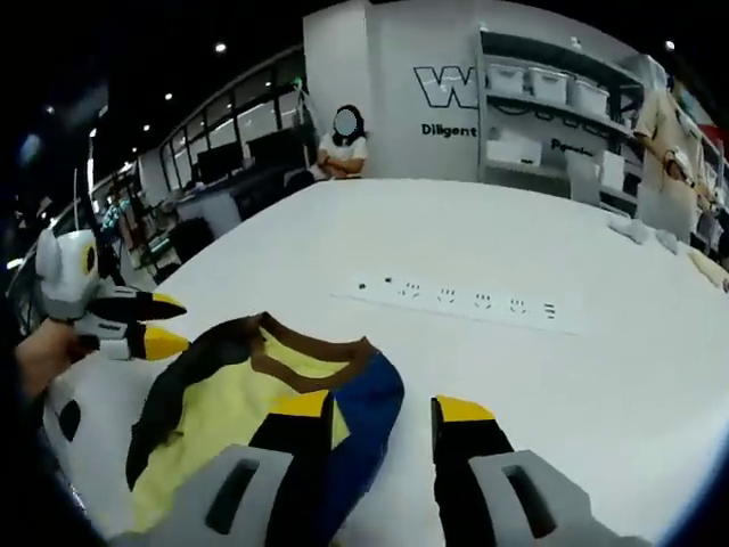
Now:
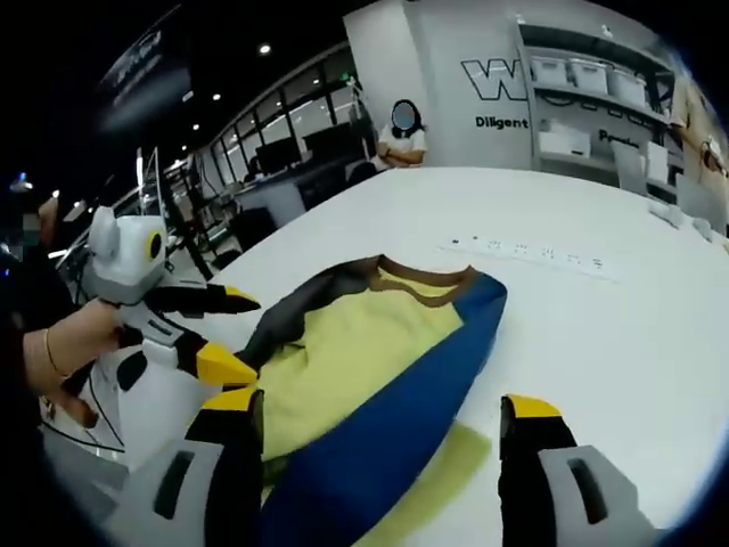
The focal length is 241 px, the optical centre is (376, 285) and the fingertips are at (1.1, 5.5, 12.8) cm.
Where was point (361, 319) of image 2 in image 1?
[238, 402]
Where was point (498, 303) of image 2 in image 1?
[391, 405]
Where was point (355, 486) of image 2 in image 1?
out of view
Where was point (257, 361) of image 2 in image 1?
[144, 450]
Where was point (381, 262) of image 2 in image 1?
[264, 322]
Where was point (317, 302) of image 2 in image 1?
[198, 374]
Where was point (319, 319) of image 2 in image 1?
[200, 396]
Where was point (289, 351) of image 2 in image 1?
[172, 438]
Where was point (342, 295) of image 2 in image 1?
[224, 365]
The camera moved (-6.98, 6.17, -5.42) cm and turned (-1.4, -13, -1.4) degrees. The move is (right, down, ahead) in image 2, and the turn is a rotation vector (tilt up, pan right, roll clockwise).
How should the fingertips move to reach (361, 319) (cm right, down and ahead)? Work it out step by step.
Same point in image 1: (238, 402)
Lens distortion: too large to triangulate
Depth by eye ~ 24.8 cm
Right of the camera = (x - centre x) * depth / focal length = (361 - 376) * 24.8 / 241 = -1.5 cm
Down from the camera = (y - centre y) * depth / focal length = (319 - 285) * 24.8 / 241 = 3.5 cm
From the fingertips = (right, down, depth) - fingertips = (-1.5, 3.5, 24.8) - (1.1, 5.5, 12.8) = (-2.6, -2.0, 12.0) cm
Would the fingertips close on that exact spot? no
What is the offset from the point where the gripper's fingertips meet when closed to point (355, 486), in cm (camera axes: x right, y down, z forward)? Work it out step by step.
Same point in image 1: out of view, so can't triangulate
Depth by eye ~ 10.1 cm
Right of the camera ~ -1.2 cm
Down from the camera ~ 11.3 cm
From the fingertips = (right, down, depth) - fingertips = (-1.2, 11.3, 10.1) - (1.1, 5.5, 12.8) = (-2.3, 5.8, -2.7) cm
Would the fingertips close on that exact spot? no
